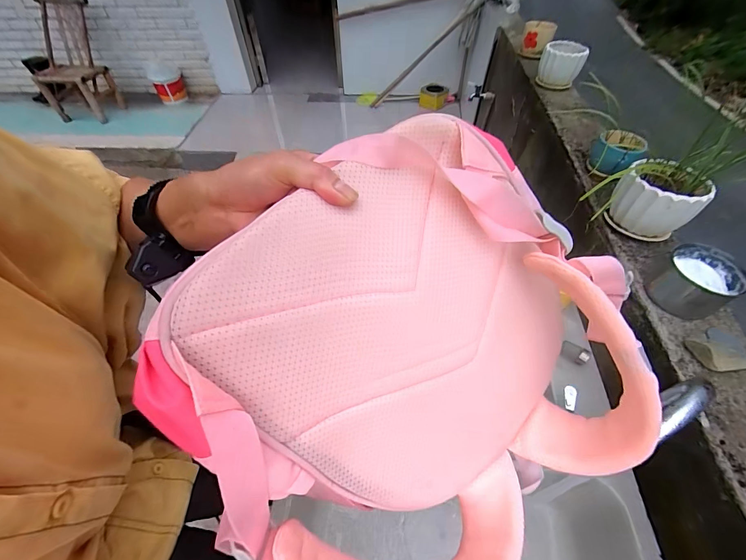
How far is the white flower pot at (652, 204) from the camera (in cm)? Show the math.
Endpoints: (613, 190), (710, 202)
True size ≈ 18.7 cm
Size in pixels = sqrt((710 - 613)^2 + (202 - 190)^2) = 98 px
Focal length ≈ 320 px
Distance from the camera = focal length * true size / size in pixels = 320 * 18.7 / 98 = 61.1 cm
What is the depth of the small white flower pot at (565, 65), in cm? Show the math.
Endpoints: (570, 40), (552, 90)
True size ≈ 17.8 cm
Size in pixels = sqrt((570 - 552)^2 + (90 - 40)^2) = 53 px
Distance from the camera = focal length * true size / size in pixels = 320 * 17.8 / 53 = 107.5 cm
